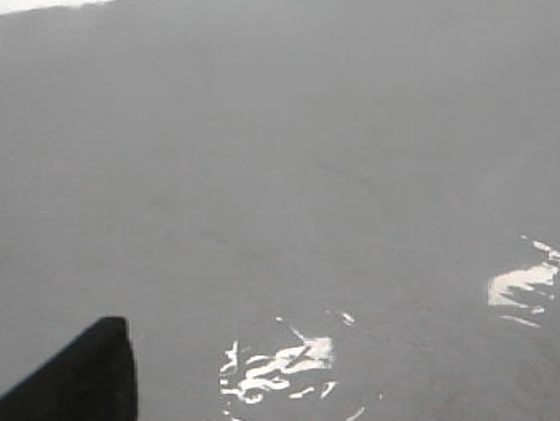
1. Tell me the distance between the camera and the spot at (417, 129). (in centimeters) Roughly is fine.
Approx. 27 cm
2. The spot at (319, 354) is how far from the camera, in centimeters? Roughly is fine.
Approx. 25 cm
3. Can you tell how far the spot at (449, 193) is from the camera, in centimeters? Roughly is fine.
Approx. 27 cm
4. How far do you reckon the spot at (449, 193) is from the spot at (294, 83), in centimeters? Roughly is fine.
Approx. 7 cm
5. depth of the spot at (437, 230)
(in centimeters) Roughly is fine.
Approx. 27 cm
